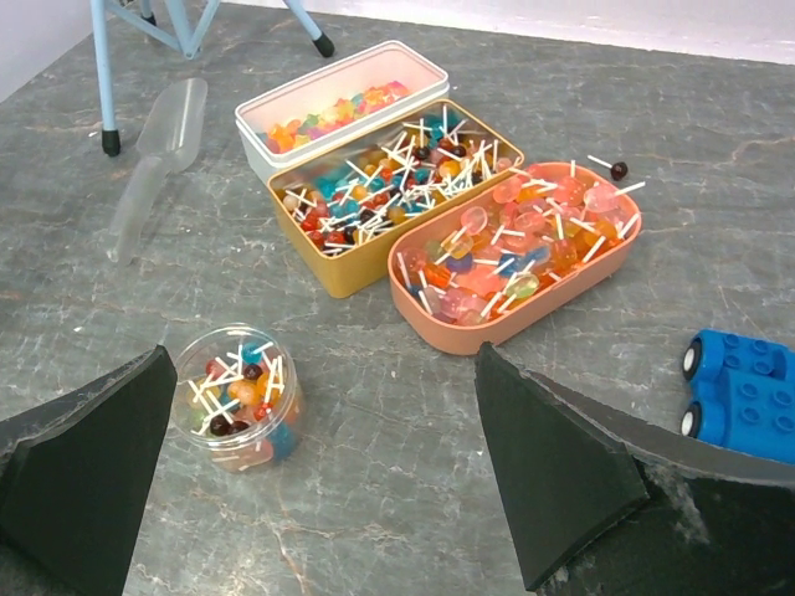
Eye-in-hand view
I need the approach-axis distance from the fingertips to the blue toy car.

Close to 8.3 centimetres.

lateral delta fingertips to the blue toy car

About 25.0 centimetres to the right, I think.

